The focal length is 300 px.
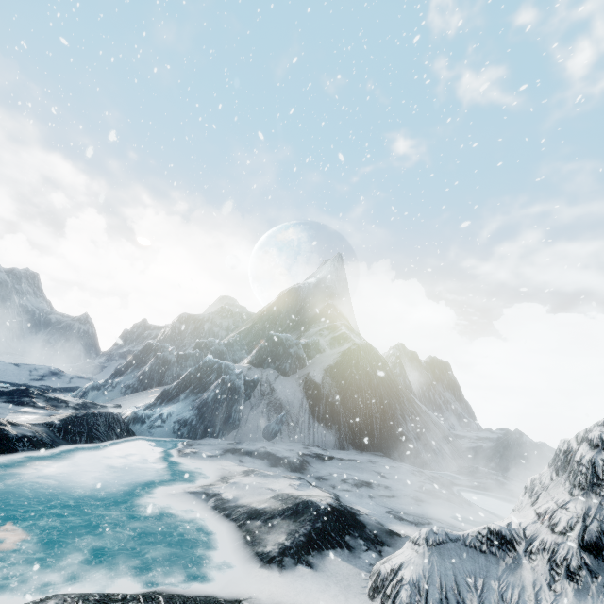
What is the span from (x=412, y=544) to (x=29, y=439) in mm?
14723

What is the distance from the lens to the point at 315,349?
35656mm

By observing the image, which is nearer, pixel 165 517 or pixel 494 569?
pixel 494 569

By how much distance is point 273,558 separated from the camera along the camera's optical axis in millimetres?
6684

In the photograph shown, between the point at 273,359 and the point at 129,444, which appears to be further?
the point at 273,359

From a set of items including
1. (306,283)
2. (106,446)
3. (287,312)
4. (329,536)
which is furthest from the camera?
(306,283)

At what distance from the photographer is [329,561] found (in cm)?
689

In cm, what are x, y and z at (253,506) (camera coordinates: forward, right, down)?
(902, -145, 610)

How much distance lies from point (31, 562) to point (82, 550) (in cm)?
87

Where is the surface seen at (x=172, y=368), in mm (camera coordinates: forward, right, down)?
(35219, -15133, 7759)

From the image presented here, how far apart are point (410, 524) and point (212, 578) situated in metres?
6.98

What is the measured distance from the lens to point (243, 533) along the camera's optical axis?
7727mm

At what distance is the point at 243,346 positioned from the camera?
45375mm

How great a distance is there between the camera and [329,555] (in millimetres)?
7047

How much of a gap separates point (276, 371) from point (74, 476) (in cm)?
2071

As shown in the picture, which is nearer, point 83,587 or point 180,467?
point 83,587

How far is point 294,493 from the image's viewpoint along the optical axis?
10.3m

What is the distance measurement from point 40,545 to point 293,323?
43.1m

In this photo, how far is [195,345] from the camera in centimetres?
4297

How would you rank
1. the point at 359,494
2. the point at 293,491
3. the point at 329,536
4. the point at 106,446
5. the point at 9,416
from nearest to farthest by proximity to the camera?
the point at 329,536 < the point at 293,491 < the point at 359,494 < the point at 106,446 < the point at 9,416

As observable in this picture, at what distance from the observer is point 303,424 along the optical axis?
24.1 metres

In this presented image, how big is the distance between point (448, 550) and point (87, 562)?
7395 millimetres

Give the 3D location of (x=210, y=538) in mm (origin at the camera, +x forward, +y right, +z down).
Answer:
(7645, -2305, 5984)
